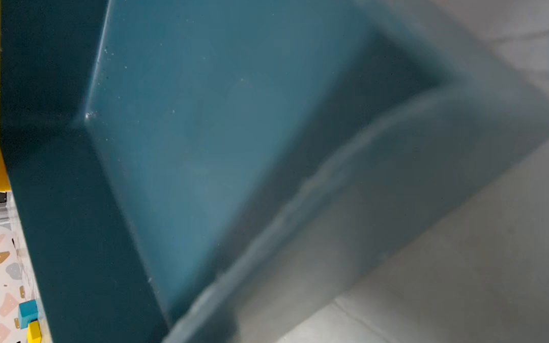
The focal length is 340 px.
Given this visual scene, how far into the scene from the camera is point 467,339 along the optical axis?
3.45 inches

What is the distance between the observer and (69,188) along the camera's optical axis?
191mm

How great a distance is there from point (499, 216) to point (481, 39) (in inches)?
1.43

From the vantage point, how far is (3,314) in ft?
2.079

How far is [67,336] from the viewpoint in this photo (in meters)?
0.148

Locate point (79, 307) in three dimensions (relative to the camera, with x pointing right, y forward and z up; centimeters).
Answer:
(-9.9, 15.8, -6.4)

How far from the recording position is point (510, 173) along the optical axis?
80 millimetres

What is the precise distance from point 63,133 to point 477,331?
0.231 m

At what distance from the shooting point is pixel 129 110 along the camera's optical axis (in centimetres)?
18.4

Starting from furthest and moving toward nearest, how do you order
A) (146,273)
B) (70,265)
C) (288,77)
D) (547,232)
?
(146,273) → (70,265) → (288,77) → (547,232)

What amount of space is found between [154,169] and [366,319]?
0.121 meters

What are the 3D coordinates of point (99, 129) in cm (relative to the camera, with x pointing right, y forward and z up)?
(-11.5, 21.4, 2.6)

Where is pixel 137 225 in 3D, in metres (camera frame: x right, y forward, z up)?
(-0.082, 0.194, -0.030)

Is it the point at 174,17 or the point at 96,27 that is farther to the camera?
the point at 96,27

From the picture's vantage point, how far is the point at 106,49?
19.4 centimetres

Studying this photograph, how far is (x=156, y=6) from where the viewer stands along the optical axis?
5.81 inches

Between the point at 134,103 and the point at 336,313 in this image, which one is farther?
the point at 134,103

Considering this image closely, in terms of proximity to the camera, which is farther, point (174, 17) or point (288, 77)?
point (174, 17)

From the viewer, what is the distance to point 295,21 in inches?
3.81

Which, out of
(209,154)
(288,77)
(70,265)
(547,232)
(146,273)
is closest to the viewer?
(547,232)

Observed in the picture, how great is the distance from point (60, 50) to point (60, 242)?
0.330ft

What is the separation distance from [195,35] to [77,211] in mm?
123

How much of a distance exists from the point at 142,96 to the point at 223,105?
0.071 meters
